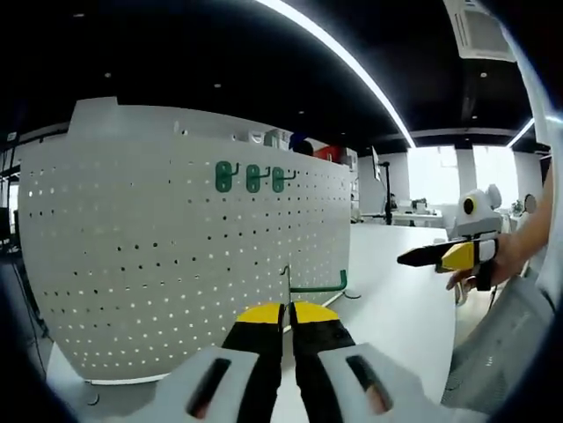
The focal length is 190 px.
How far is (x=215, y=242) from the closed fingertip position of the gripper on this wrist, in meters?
0.156

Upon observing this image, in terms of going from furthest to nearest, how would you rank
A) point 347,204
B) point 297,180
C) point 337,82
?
point 337,82 > point 347,204 > point 297,180

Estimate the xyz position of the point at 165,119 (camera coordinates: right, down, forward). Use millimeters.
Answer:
(-1681, -1364, 2007)

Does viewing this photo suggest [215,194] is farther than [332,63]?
No

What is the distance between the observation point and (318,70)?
206.4 centimetres

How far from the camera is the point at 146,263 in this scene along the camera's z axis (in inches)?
7.14

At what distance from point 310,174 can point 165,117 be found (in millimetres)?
2716

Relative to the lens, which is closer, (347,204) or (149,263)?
(149,263)

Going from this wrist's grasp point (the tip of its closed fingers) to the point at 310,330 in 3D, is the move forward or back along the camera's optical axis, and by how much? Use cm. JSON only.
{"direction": "back", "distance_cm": 5.5}

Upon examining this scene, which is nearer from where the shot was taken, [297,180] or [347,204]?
[297,180]

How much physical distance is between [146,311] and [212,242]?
0.469ft

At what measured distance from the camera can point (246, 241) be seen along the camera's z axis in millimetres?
284

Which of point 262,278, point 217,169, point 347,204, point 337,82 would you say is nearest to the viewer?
point 217,169

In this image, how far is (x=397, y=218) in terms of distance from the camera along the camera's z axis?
310.6cm

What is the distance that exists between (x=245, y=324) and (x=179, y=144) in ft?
0.744

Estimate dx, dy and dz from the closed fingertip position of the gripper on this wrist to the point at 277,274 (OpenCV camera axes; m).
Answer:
(-0.009, 0.058, 0.206)

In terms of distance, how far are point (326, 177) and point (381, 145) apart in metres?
5.486

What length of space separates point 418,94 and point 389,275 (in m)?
3.611

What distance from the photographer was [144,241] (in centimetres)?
18.1

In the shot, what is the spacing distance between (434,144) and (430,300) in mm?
5631

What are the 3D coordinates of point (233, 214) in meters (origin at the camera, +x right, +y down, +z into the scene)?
(-0.074, -0.001, 0.267)

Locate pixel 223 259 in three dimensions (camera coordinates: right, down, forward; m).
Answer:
(-0.089, 0.065, 0.258)

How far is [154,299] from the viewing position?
18.4 centimetres

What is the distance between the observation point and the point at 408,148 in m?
4.347

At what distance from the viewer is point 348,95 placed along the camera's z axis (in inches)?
104.67

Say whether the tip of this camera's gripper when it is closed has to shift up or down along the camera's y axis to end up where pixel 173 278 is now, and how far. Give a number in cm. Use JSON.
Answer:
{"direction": "down", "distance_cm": 3.3}

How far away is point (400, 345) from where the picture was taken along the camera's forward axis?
24.6 cm
